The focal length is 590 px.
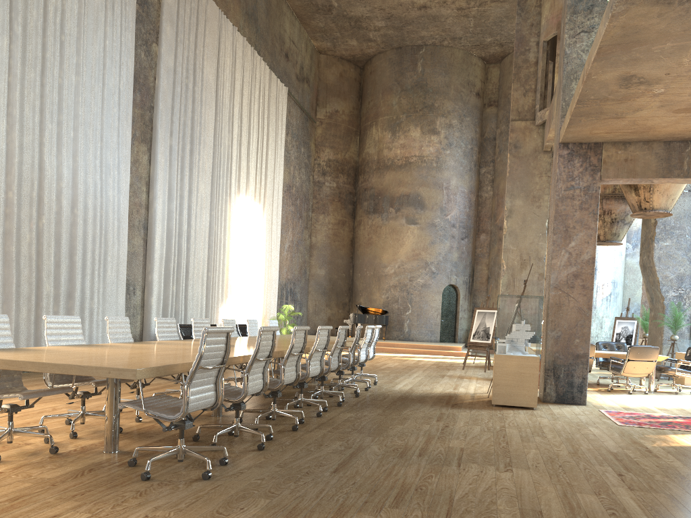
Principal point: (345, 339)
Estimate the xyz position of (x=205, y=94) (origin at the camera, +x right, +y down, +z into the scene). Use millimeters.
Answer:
(-3391, -5921, 14360)

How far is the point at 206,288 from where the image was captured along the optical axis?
1504 cm

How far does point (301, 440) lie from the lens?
17.6ft

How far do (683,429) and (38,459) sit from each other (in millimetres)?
6689

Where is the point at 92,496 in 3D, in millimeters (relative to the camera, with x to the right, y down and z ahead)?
(-1499, 929, 3508)

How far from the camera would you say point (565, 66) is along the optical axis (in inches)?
343

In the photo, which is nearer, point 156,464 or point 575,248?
point 156,464

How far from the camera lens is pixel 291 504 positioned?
3525mm

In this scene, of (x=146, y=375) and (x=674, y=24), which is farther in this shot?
(x=674, y=24)

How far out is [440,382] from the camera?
11062mm

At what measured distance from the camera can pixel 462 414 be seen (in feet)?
24.1

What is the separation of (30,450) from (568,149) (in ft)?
26.1

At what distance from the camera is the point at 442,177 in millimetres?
22636

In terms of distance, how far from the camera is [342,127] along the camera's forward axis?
24166 mm

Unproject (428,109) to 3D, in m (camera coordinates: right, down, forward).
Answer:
(3.16, -8.70, 22.47)

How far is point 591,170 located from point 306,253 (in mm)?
15660

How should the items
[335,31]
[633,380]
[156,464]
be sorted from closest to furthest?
[156,464], [633,380], [335,31]

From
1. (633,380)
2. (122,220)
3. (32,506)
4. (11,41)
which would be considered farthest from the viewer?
(633,380)

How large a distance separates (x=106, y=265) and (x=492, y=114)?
1809 cm

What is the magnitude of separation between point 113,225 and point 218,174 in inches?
183

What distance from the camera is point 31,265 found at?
9.20m

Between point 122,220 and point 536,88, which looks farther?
point 536,88

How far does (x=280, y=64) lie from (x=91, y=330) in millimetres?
12763
